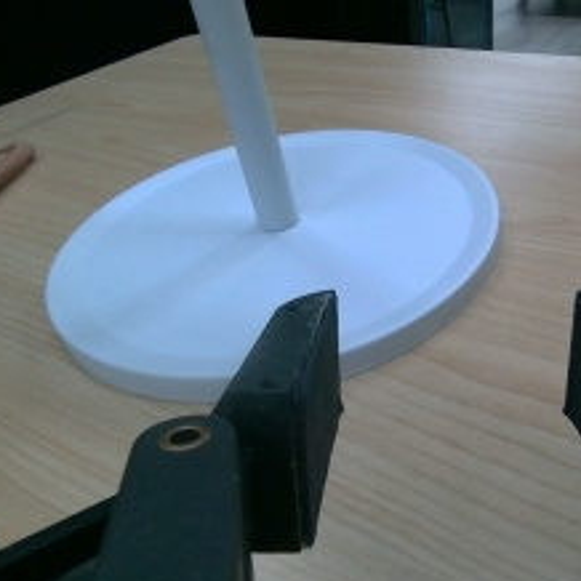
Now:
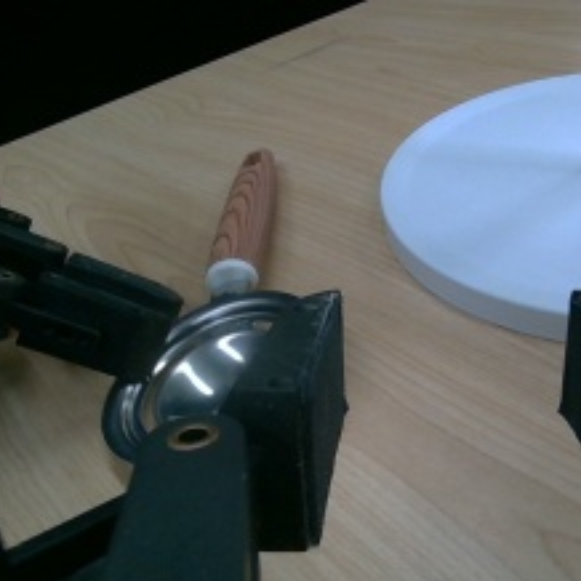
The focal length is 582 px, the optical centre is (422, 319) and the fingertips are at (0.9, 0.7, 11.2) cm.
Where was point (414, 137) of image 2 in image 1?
[102, 211]
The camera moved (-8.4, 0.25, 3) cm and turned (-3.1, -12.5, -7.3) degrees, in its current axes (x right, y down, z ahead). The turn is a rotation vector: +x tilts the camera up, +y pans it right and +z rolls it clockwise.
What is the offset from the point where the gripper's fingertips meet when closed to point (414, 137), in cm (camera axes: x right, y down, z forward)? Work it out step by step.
Same point in image 1: (102, 211)
Lens distortion: small
With the camera's turn undone = (102, 211) rotated by (3.1, 12.5, 7.3) degrees = (265, 159)
Disparity in x = 265 - 414 = -149 px
Pixels from centre = 265 - 422 = -157 px
Depth = (focal length · move right - pixels from centre · move ahead) / disparity = (582 · (-8.4) - (-157) · 3) / (-149) = (-4888.8 - (-471)) / (-149) = -4417.8 / (-149) = 29.6 cm
Right of the camera = (x - centre x) · depth / focal length = (414 - 422) · 29.6 / 582 = -0.4 cm
Down from the camera = (y - centre y) · depth / focal length = (137 - 319) · 29.6 / 582 = -9.3 cm
From the fingertips = (right, down, depth) - fingertips = (-0.4, -9.3, 29.6) - (0.9, 0.7, 11.2) = (-1.3, -10.0, 18.4) cm
If I closed now, would that point be between the fingertips? no
